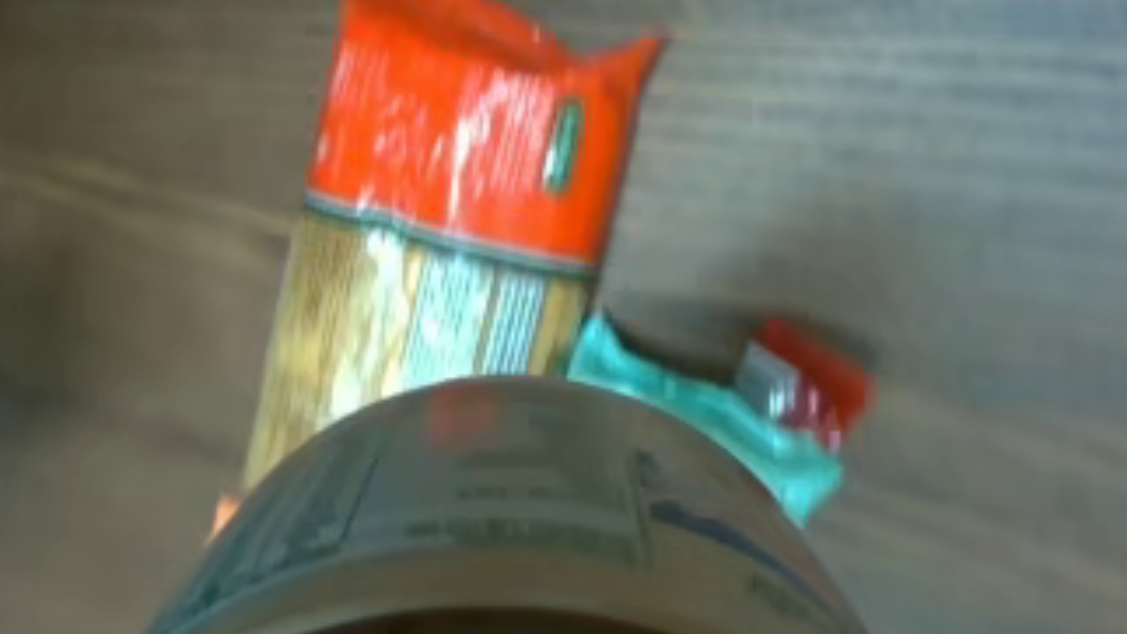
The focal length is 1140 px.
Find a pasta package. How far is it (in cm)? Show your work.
Location: (463, 190)
Edge pixels: (297, 221), (592, 281)
Size in pixels = √((592 - 297)² + (281 - 221)²) = 301 px
Real size ≈ 8.2 cm
Depth = focal length × real size / size in pixels = 1140 × 8.2 / 301 = 31.1 cm
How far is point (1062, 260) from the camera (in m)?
0.284
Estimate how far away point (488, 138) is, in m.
0.289
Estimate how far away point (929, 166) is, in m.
0.291
